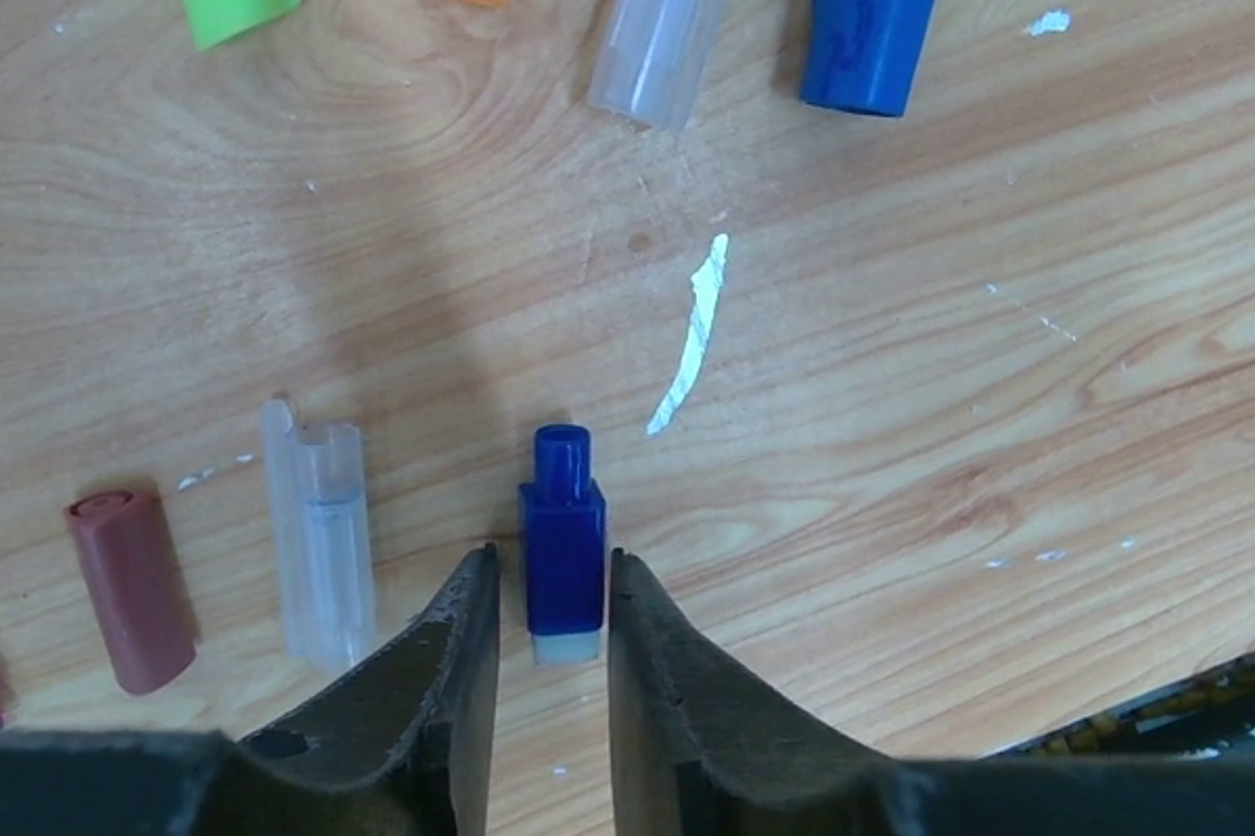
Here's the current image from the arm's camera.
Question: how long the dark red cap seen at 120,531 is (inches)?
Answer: close to 1.3 inches

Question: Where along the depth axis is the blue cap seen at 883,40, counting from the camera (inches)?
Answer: Maybe 4.7 inches.

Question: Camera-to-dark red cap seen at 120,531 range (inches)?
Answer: Roughly 5.3 inches from the viewpoint.

